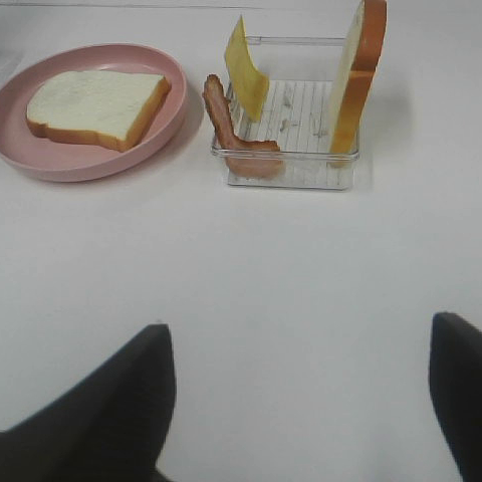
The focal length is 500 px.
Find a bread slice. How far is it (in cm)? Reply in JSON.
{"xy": [100, 107], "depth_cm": 51.8}
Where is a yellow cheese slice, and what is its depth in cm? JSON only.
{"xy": [250, 84], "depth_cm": 54.2}
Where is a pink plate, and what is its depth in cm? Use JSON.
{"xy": [45, 160], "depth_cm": 50.1}
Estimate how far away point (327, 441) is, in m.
0.332
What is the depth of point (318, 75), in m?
0.580
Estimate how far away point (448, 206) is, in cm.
45.7
